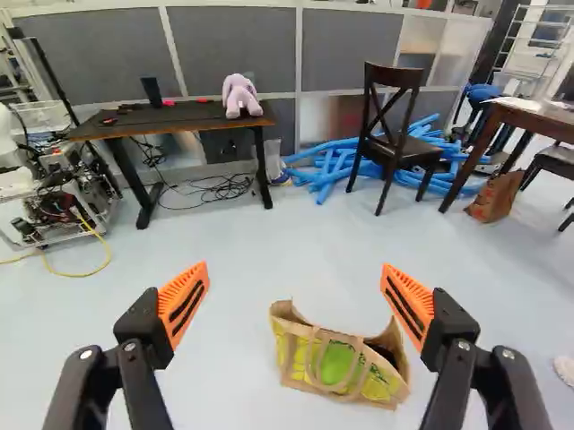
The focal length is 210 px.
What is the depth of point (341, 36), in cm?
162.8
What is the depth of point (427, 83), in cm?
196.1
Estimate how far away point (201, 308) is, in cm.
103.8
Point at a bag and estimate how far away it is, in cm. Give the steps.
Position in the image: (338, 363)
Edges: (274, 344), (408, 365)
Size in pixels = √((408 − 274)² + (365 − 344)²) = 136 px
True size ≈ 44.6 cm
Depth = focal length × true size / size in pixels = 210 × 44.6 / 136 = 68.9 cm
